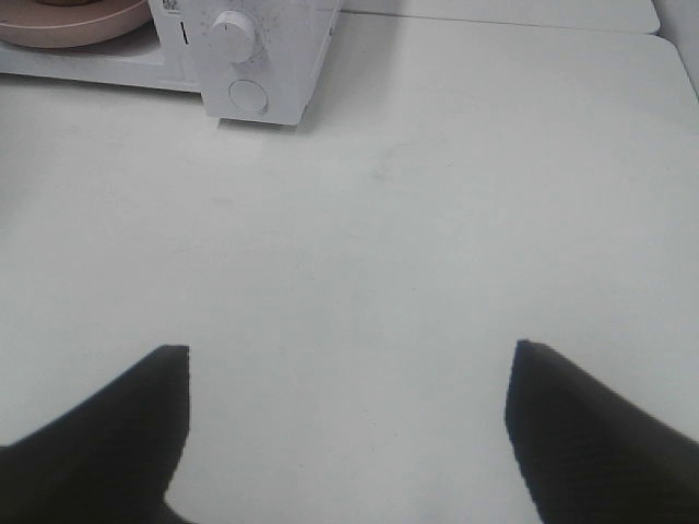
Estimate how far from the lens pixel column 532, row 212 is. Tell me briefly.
470 millimetres or so.
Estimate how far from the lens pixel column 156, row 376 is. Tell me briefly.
99 millimetres or so.
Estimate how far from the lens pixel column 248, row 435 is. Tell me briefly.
352 millimetres or so.
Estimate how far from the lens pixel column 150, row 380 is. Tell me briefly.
98 millimetres or so.
